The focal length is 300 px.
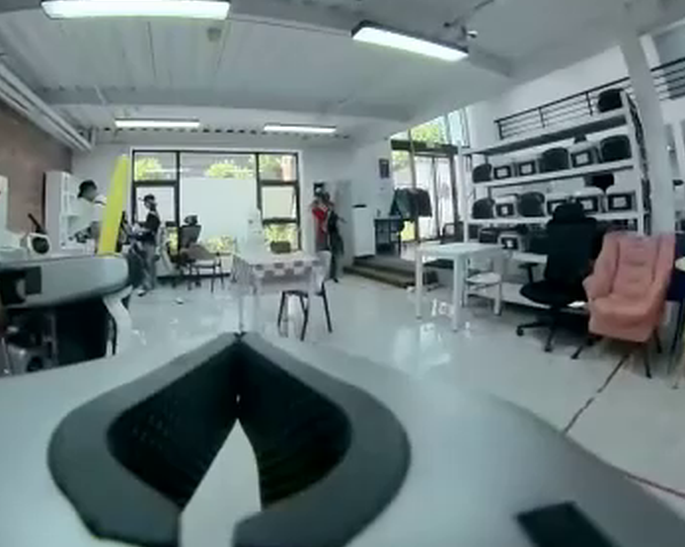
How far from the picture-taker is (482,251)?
127.85 inches

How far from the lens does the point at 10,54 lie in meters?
1.137

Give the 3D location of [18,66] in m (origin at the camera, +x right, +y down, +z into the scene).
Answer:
(-3.238, -1.979, 1.342)

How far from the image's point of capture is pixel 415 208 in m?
6.212

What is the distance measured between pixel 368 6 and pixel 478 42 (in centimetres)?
140.9

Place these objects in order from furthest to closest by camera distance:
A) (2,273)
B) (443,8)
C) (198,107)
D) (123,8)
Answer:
(198,107)
(443,8)
(123,8)
(2,273)

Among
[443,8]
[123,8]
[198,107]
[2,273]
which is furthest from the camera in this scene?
[198,107]

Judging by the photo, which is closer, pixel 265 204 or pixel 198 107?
pixel 198 107

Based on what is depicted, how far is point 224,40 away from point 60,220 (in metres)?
3.317

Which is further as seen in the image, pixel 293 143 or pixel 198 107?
pixel 293 143

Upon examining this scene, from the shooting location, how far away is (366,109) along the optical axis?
416.7 cm

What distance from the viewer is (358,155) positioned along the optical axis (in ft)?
17.901

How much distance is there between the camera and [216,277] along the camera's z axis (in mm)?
5182

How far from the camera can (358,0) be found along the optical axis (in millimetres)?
1781

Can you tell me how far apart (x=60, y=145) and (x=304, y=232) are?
4538 millimetres

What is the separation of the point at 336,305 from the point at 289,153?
282.0 centimetres

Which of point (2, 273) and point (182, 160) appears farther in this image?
point (182, 160)

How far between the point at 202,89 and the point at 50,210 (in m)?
2.775

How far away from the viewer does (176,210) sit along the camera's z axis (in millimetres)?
4467

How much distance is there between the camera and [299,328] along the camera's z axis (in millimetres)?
3157

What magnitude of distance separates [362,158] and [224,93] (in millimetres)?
3050

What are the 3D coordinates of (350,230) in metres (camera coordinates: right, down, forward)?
(0.165, -0.813, 5.789)

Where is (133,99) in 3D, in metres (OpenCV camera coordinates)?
(-2.484, -2.056, 2.577)
